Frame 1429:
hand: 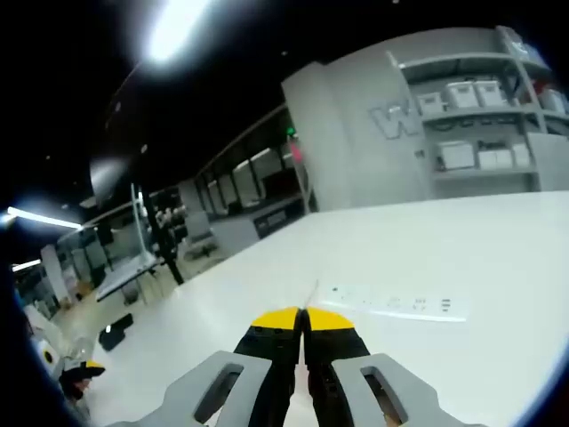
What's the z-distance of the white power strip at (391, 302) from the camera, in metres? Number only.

0.25

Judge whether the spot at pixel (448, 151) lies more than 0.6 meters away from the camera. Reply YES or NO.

YES

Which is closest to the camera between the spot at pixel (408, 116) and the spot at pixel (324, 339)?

spot at pixel (324, 339)

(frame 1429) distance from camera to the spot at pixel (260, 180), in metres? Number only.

4.08

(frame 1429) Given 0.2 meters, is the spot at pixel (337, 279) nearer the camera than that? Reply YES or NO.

NO

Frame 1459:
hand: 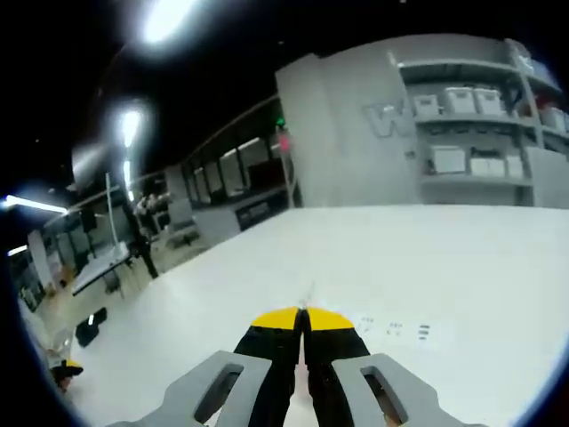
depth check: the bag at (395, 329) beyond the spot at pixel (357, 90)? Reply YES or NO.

NO

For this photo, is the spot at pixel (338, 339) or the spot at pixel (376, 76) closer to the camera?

spot at pixel (338, 339)

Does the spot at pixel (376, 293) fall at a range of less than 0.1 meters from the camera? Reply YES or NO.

NO

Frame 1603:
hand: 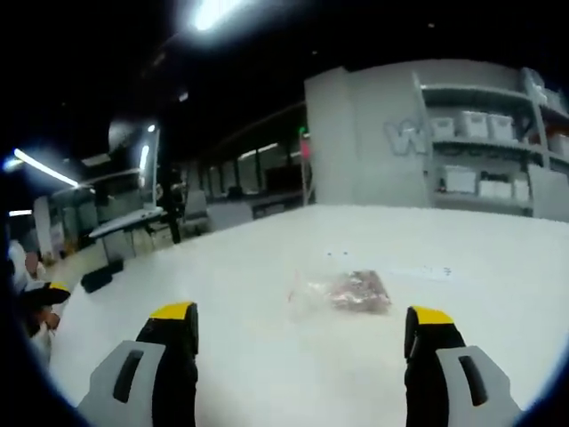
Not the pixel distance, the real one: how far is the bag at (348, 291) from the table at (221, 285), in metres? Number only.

0.21

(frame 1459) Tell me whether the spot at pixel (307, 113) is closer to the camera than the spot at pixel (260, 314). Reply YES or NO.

NO

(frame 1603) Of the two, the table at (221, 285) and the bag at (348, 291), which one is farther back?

table

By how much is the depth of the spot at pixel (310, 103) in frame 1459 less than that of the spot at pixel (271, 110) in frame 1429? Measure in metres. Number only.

1.14

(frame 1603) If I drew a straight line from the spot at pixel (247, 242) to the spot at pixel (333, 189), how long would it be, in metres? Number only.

2.26

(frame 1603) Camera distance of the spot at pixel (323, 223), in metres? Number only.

0.65

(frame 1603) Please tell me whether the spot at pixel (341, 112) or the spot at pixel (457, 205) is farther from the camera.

spot at pixel (341, 112)

